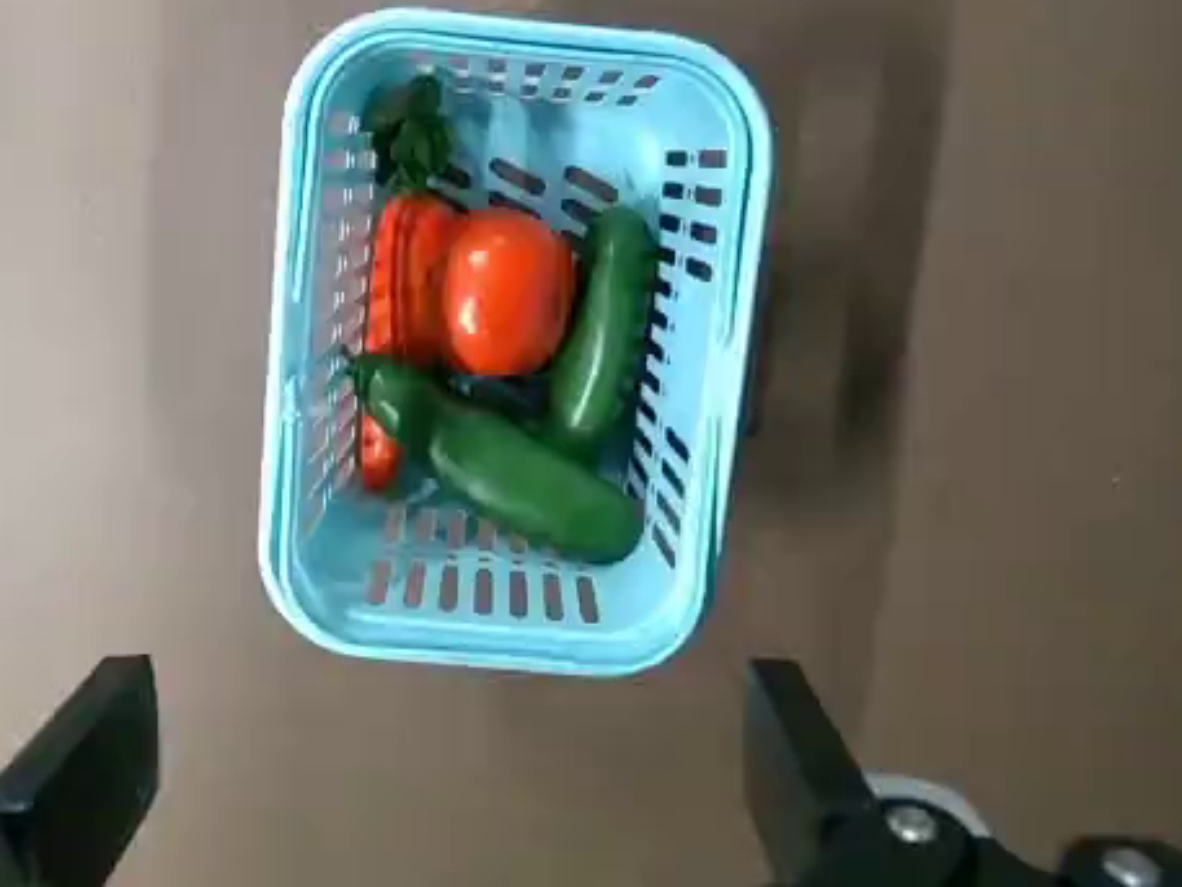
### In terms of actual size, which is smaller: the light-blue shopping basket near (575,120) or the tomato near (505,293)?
The tomato.

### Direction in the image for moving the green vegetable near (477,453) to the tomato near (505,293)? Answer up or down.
Up.

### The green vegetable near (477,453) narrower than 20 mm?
No.

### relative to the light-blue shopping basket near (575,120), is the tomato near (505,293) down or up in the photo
Down.

